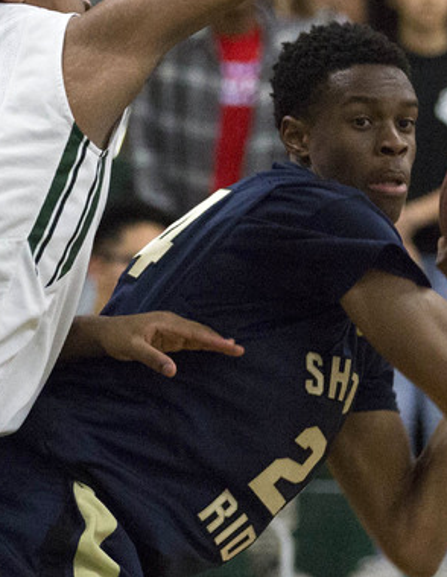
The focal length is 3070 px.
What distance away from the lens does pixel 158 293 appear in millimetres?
5488

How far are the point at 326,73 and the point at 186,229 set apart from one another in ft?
1.41

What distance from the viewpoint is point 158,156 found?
1152 centimetres

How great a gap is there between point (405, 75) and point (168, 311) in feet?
2.30

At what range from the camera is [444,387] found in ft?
16.2

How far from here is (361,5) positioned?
494 inches

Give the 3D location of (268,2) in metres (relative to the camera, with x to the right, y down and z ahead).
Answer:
(0.17, -1.07, 11.52)

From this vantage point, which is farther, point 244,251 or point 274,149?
point 274,149

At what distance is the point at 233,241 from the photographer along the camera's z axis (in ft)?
17.3

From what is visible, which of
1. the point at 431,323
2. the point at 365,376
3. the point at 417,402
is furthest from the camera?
the point at 417,402

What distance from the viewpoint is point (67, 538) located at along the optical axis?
197 inches

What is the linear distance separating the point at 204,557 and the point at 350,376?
0.43 meters

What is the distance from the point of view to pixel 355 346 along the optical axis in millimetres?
5578

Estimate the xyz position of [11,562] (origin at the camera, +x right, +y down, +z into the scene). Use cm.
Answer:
(-34, 44, 501)

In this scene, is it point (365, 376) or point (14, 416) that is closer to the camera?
point (14, 416)

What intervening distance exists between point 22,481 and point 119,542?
201 mm

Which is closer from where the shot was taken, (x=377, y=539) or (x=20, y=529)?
(x=20, y=529)

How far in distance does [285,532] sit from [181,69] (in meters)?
2.03

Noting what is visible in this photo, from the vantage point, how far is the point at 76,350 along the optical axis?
543cm

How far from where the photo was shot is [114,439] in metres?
5.24

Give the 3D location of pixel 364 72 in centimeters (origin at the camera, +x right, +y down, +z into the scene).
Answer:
(26, -40, 564)

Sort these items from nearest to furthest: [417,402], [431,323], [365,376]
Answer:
[431,323], [365,376], [417,402]

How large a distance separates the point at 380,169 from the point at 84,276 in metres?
0.58
